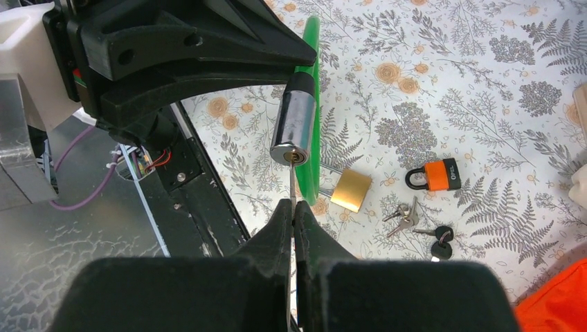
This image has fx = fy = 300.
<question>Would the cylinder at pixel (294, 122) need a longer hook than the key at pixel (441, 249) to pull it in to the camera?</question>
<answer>no</answer>
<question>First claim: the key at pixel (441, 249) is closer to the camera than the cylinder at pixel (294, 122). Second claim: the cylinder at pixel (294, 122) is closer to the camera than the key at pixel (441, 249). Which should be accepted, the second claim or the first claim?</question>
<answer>the second claim</answer>
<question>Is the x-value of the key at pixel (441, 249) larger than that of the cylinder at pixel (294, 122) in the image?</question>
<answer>yes</answer>
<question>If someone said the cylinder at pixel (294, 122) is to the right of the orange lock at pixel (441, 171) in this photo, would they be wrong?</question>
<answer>yes</answer>
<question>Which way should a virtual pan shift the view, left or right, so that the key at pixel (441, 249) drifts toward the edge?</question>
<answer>left</answer>
